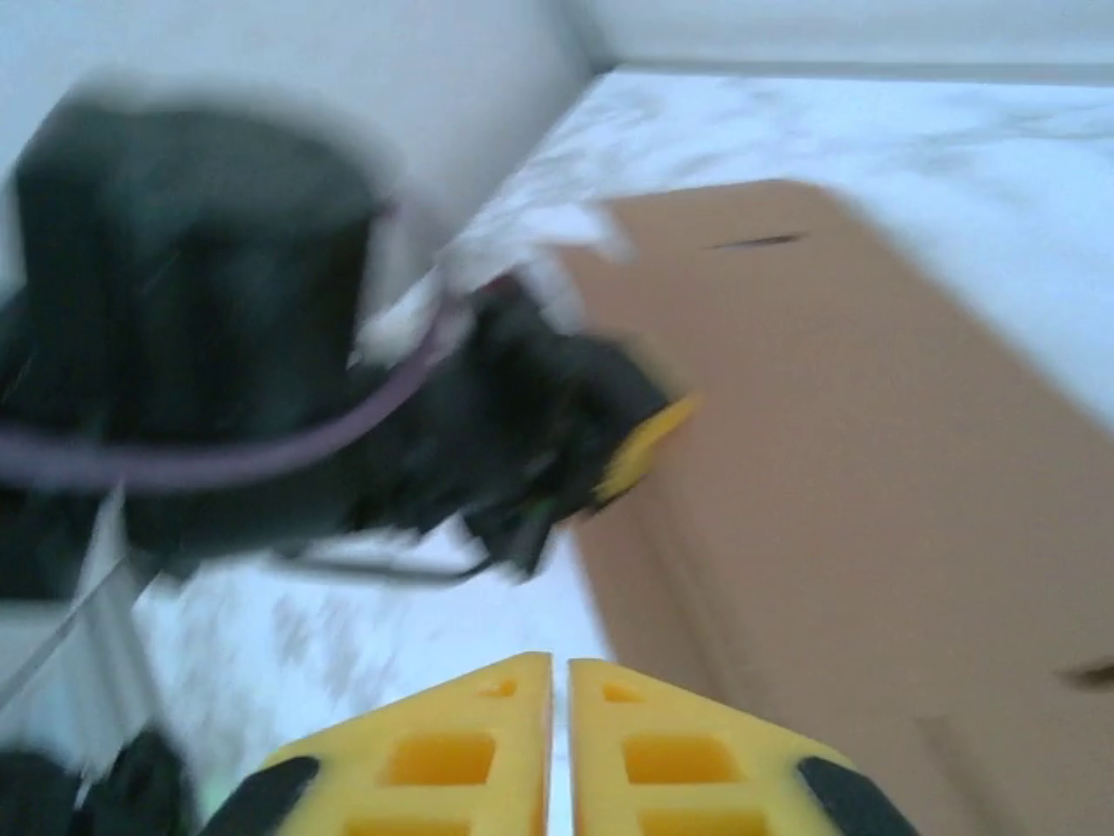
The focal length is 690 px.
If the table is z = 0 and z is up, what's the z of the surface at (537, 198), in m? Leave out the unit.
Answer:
0.000
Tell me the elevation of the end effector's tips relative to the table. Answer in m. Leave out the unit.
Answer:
0.256
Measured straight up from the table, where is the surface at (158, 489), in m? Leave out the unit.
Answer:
0.264
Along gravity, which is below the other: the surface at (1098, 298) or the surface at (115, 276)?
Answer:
surface at (1098, 298)
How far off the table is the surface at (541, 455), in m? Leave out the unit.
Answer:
0.179
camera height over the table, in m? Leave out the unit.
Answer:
0.341
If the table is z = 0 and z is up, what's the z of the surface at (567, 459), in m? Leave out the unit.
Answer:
0.167
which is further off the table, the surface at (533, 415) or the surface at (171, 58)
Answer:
surface at (171, 58)
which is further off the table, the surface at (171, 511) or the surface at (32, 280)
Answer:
surface at (32, 280)
